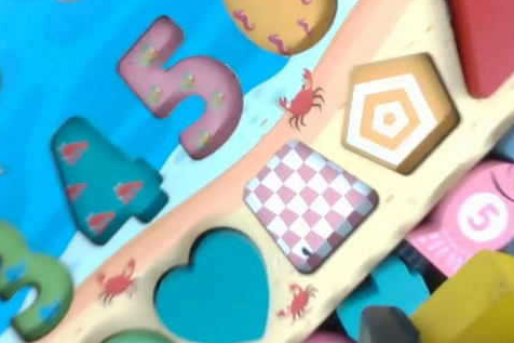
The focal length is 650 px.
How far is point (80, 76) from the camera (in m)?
0.187
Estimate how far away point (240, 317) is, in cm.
19.7
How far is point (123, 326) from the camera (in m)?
0.198
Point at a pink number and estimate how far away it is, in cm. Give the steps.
Position in the image: (202, 76)
Edges: (142, 36), (230, 135)
Apparent size = √((230 − 142)² + (135 − 36)²) = 132 px
Real size ≈ 3.7 cm
Distance from the camera = focal length × real size / apparent size = 650 × 3.7 / 132 = 18.2 cm
